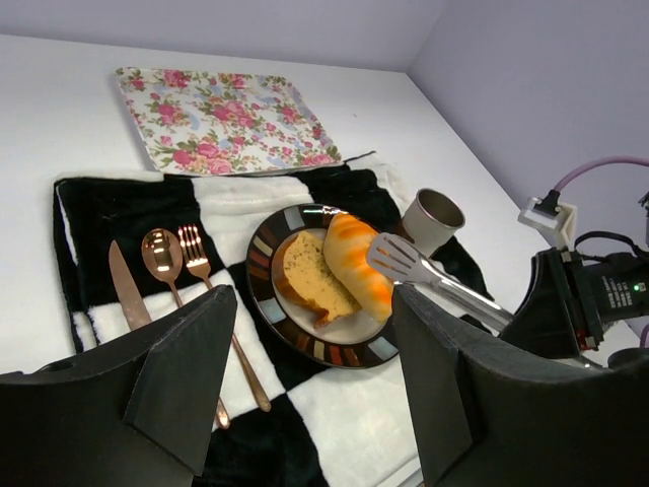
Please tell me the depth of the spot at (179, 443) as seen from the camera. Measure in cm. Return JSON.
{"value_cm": 9.6}
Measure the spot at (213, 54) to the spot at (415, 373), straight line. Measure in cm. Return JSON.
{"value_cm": 72.0}
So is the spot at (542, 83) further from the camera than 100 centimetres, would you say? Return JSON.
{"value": false}
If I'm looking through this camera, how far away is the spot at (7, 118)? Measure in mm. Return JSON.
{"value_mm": 442}
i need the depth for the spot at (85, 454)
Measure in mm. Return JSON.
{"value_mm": 62}
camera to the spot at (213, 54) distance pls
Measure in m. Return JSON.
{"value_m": 0.688}
